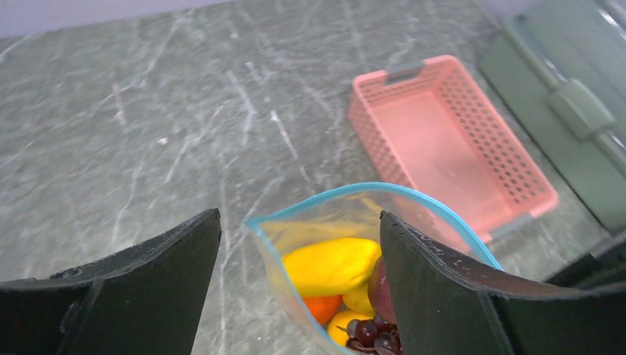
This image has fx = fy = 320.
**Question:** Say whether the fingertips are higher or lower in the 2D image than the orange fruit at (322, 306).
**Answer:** higher

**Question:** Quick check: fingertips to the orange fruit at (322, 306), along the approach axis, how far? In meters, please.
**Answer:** 0.027 meters

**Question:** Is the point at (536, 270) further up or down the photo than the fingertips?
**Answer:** down

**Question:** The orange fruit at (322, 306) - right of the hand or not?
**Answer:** yes

